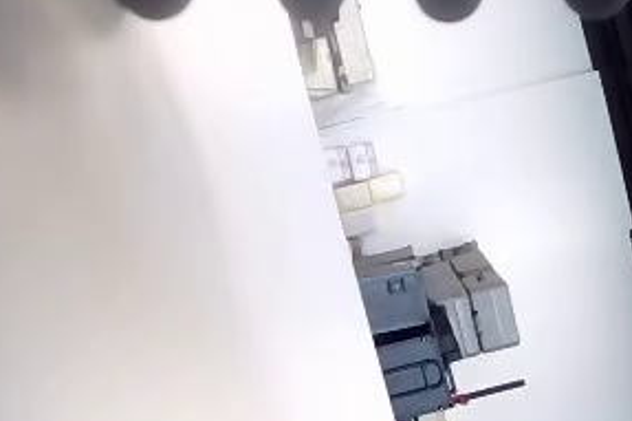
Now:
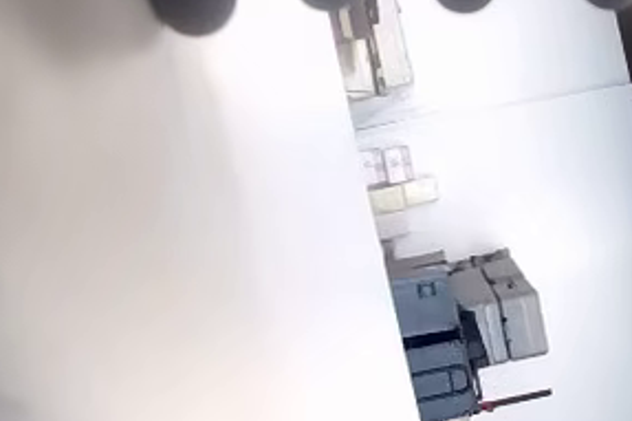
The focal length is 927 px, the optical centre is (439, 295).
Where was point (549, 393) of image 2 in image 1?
[522, 383]
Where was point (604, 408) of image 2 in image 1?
[578, 397]
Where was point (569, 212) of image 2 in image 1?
[536, 202]
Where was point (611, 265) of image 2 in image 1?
[580, 253]
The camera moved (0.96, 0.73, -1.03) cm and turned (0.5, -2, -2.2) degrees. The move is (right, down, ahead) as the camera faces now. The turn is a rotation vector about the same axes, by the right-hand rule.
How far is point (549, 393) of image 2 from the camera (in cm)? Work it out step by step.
In image 1: (522, 383)
Lens distortion: small
Corrected for the turn = (522, 383) rotated by (-0.5, 2, 2.2) degrees = (551, 395)
Parallax in x = 551 − 549 = 2 px, too small to triangulate
Estimated depth ≈ 392.9 cm
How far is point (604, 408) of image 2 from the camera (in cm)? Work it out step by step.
In image 1: (578, 397)
Lens distortion: small
Corrected for the turn = (578, 397) rotated by (-0.5, 2, 2.2) degrees = (607, 412)
Parallax in y = 412 − 408 = 4 px, too small to triangulate
Estimated depth ≈ 397.8 cm
